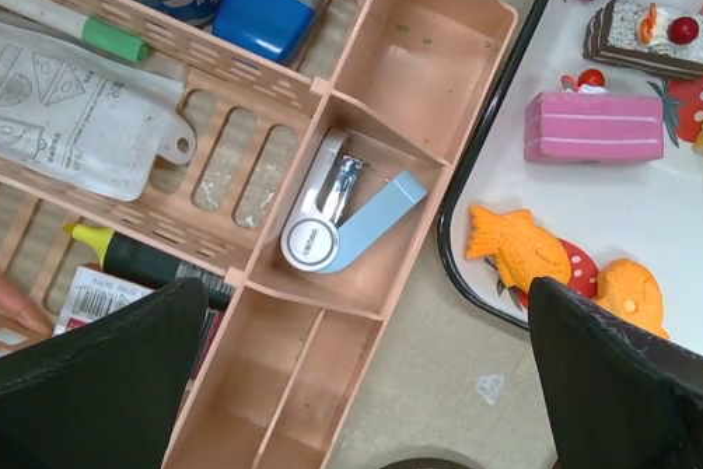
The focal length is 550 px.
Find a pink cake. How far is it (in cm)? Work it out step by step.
Location: (570, 126)
Edges: (525, 126), (663, 126)
Size in pixels = 663 - 525 = 138 px
Physical size: about 6.9 cm
Distance = focal length * physical size / size in pixels = 550 * 6.9 / 138 = 27.5 cm
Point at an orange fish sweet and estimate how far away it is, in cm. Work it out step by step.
Location: (525, 252)
Edges: (469, 245), (567, 255)
Size in pixels = sqrt((567 - 469)^2 + (255 - 245)^2) = 99 px
Physical size: about 5.1 cm
Distance = focal length * physical size / size in pixels = 550 * 5.1 / 99 = 28.3 cm
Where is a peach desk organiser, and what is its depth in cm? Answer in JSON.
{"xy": [293, 374], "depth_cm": 23.1}
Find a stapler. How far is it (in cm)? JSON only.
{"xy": [321, 242], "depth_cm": 24.2}
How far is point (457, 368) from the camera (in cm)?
29.8
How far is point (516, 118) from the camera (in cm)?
30.2
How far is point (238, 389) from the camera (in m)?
0.278
